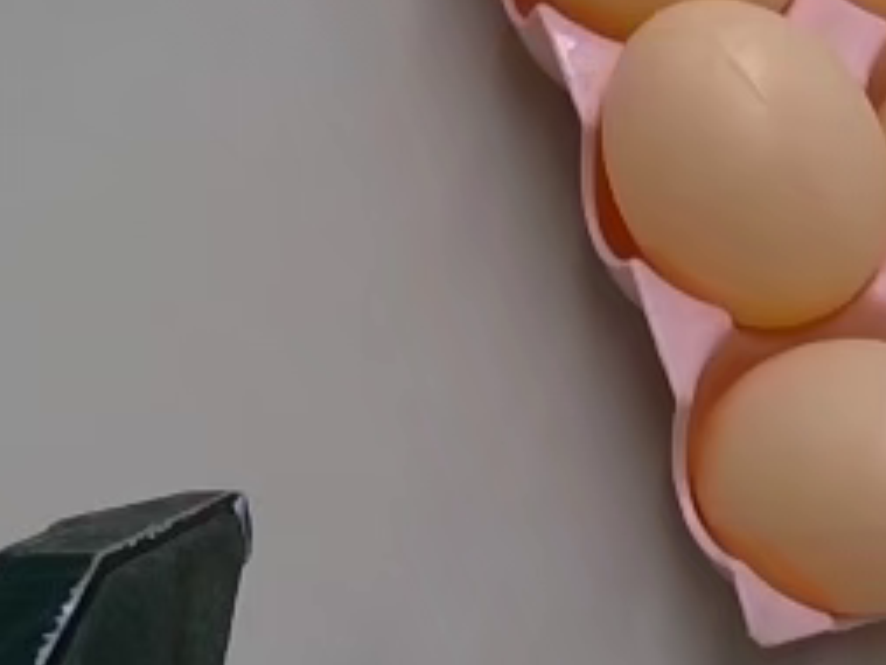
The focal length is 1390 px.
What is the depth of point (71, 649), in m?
0.068
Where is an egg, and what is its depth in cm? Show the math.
Pixel: (852, 460)
Endpoints: (852, 341), (852, 614)
Apparent size = 614 - 341 = 273 px
Actual size ≈ 3.8 cm
Distance from the camera = focal length × actual size / apparent size = 1390 × 3.8 / 273 = 19.3 cm
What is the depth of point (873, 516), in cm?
18.2
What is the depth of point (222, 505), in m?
0.100
